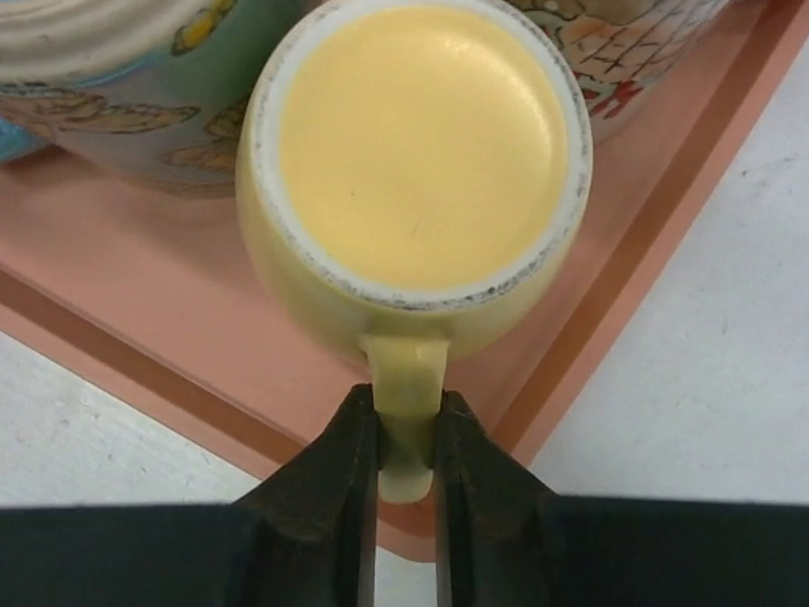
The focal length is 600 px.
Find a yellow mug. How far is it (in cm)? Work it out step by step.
Position in the image: (415, 154)
Edge pixels: (242, 131), (534, 304)
Size in the image = √((534 - 242)² + (304 - 131)²) = 339 px
Physical size ≈ 6.0 cm
Depth = focal length · physical size / size in the image = 600 · 6.0 / 339 = 10.6 cm
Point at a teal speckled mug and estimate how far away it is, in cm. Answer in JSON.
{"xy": [127, 64], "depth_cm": 9.6}
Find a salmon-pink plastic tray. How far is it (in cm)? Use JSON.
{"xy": [127, 284], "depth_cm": 20.0}
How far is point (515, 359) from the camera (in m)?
0.206
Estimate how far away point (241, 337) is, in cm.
20.3
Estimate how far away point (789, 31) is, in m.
0.188
